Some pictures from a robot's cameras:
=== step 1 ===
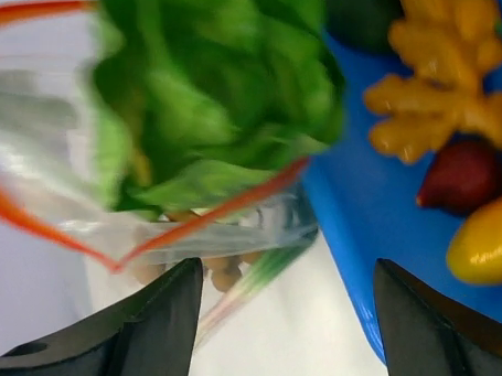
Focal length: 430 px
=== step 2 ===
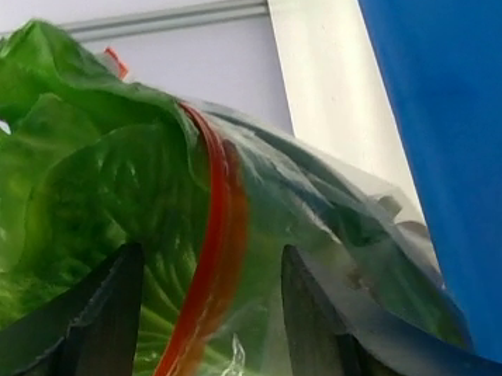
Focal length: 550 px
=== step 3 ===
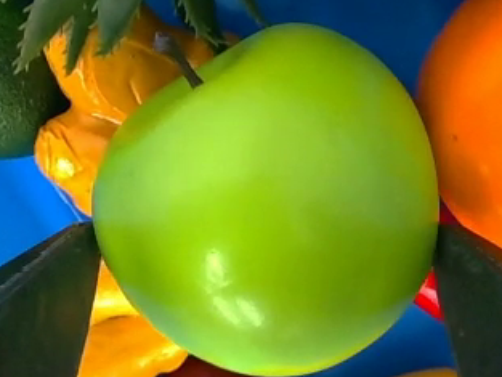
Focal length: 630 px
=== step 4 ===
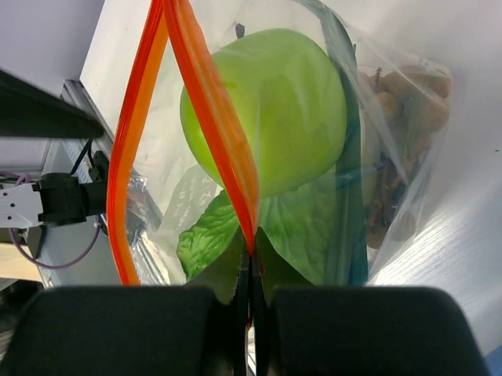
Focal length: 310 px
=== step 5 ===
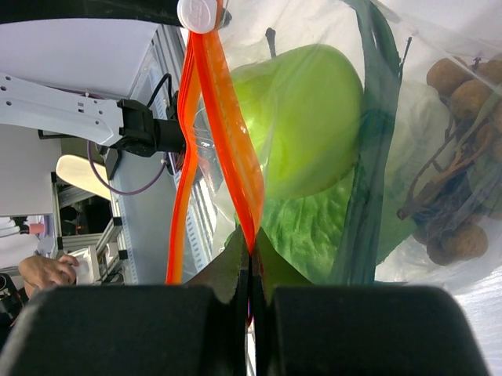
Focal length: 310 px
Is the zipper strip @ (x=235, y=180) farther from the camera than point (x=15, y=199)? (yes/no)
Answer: no
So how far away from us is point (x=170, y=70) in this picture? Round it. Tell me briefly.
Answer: Looks like 67 cm.
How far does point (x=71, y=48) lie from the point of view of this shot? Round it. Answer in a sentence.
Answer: It's 70 cm away.
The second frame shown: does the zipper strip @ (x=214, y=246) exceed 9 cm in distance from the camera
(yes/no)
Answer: yes
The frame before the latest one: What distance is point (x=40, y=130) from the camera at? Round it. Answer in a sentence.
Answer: Point (x=40, y=130) sits about 12 cm away.
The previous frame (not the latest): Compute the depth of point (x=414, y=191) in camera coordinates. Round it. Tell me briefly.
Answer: Somewhere near 29 cm.
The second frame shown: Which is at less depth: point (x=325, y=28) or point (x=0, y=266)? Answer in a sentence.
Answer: Point (x=0, y=266) is nearer the lens.
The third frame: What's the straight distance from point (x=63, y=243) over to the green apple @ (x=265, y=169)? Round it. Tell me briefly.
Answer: Looks like 5 cm.
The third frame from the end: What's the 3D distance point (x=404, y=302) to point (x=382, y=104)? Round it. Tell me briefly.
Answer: Roughly 4 cm in a straight line.
